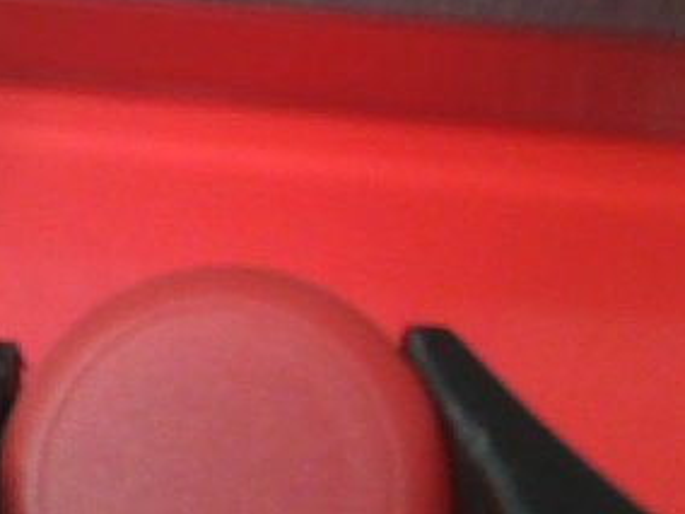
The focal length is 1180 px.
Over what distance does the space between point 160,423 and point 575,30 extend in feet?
0.77

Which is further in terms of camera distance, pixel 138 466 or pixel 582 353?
pixel 582 353

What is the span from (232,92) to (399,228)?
0.204 feet

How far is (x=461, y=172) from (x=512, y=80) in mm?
31

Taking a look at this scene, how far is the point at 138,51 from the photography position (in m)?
0.33

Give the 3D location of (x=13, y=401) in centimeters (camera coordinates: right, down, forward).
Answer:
(-2.7, 1.2, 9.9)

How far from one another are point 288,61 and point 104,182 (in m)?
0.06

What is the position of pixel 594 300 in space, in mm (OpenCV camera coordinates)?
(65, 11, 326)

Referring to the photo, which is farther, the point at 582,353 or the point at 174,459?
the point at 582,353

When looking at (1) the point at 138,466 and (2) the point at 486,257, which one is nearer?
(1) the point at 138,466

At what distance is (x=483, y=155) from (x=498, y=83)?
0.080ft

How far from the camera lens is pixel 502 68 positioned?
326 mm

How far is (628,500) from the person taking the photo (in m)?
0.09

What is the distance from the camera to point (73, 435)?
92 millimetres

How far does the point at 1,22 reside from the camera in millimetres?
326

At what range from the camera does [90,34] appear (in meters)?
0.33

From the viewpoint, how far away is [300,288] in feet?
0.33

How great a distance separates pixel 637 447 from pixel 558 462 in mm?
222

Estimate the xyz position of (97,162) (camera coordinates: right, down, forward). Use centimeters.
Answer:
(-7.1, -2.7, 33.8)

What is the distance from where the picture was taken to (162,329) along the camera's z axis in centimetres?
9.7

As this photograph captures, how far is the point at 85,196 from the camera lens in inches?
13.05
